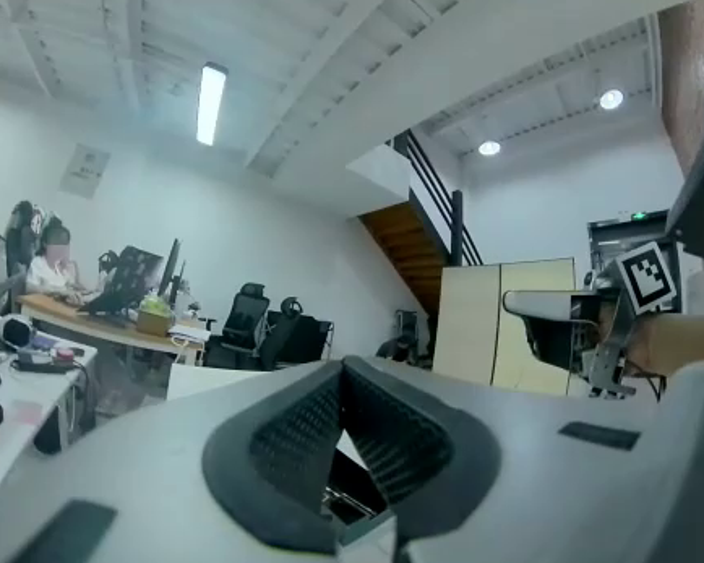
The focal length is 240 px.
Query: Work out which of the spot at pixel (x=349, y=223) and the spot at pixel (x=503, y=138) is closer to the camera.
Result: The spot at pixel (x=349, y=223).
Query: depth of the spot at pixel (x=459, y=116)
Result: About 5.6 m.
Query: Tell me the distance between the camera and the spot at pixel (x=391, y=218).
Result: About 4.6 m.
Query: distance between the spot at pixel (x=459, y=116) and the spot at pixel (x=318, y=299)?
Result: About 6.2 m.
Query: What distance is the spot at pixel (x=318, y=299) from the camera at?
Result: About 4.5 m.
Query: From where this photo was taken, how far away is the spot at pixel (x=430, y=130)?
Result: About 6.2 m.
